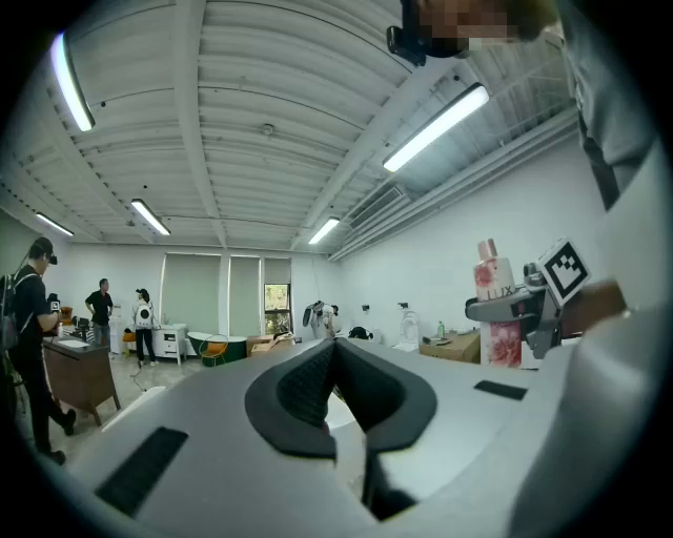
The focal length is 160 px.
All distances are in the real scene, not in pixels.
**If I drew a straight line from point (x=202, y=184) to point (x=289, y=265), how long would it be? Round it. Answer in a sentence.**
My estimate is 3.0 m.

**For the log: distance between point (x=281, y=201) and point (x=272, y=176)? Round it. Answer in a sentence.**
I'd say 0.6 m.

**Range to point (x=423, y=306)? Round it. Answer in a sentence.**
The depth is 2.4 m.

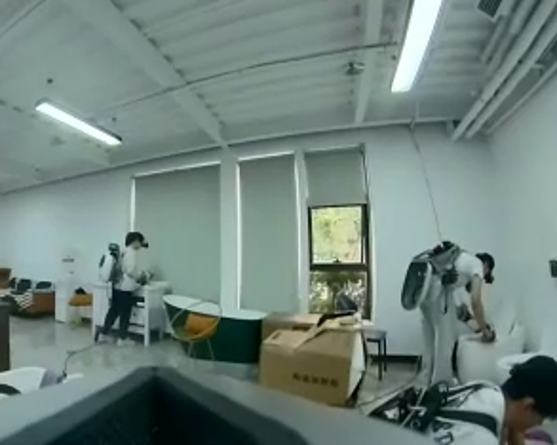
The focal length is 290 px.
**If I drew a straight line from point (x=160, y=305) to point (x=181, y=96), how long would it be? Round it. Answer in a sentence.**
My estimate is 2.5 m.

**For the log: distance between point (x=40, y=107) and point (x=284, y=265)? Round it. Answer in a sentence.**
I'd say 3.2 m.

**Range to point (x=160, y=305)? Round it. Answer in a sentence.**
The depth is 3.3 m.

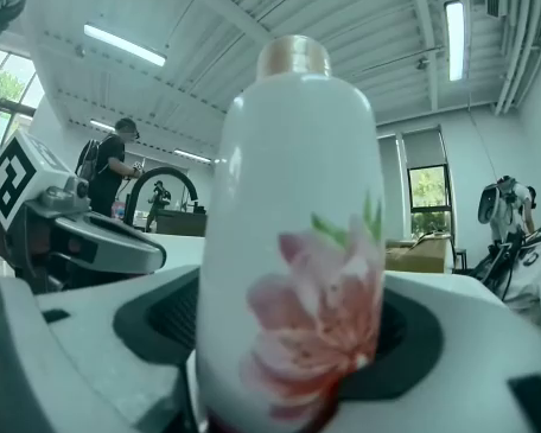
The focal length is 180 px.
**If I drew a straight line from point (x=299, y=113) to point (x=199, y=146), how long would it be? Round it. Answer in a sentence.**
My estimate is 5.4 m.

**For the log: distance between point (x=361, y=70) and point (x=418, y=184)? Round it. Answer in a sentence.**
I'd say 2.2 m.

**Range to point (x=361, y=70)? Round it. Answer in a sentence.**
The depth is 1.7 m.

